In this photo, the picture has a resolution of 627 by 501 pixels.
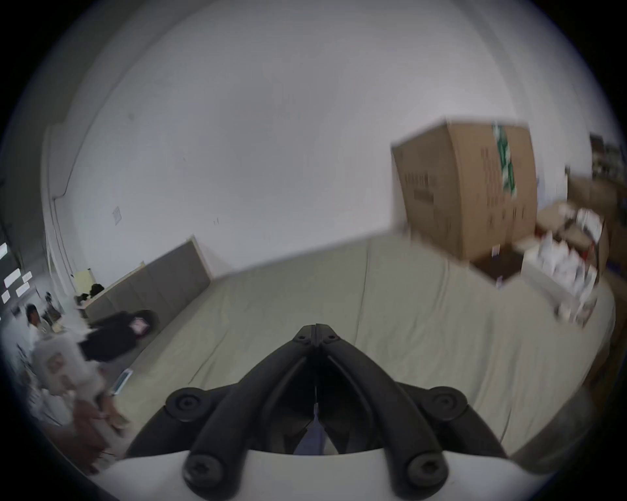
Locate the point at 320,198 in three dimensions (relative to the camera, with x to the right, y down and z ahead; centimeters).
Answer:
(4.6, -32.3, 110.8)

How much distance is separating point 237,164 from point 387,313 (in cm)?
117.0

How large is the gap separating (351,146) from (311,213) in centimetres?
48.8

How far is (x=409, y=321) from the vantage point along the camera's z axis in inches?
16.90

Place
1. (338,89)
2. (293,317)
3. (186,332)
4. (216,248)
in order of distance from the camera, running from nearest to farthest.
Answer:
(293,317) < (186,332) < (338,89) < (216,248)

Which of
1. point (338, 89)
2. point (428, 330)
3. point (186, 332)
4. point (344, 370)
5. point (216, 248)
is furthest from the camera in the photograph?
point (216, 248)

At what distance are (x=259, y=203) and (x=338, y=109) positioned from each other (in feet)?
2.542

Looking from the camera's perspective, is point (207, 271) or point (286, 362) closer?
point (286, 362)

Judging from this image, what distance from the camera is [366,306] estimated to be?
1.796 feet

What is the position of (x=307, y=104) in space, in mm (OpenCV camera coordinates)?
(-35, -883, 887)

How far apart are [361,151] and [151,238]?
6.324 ft

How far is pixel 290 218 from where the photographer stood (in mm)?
1169

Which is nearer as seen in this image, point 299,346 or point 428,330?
point 299,346

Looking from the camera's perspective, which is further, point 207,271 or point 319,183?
point 207,271

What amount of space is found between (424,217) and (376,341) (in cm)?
69.1

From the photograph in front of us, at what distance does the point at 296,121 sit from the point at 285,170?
31.6cm

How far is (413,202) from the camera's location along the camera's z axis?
0.909 meters

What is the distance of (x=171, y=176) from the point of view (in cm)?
110.0

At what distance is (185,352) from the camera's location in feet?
1.788

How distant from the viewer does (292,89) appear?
0.848 metres

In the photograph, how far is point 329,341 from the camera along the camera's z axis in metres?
0.088

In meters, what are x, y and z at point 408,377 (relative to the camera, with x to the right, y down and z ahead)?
(0.197, 0.262, 0.291)

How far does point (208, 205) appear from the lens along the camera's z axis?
3.845 ft
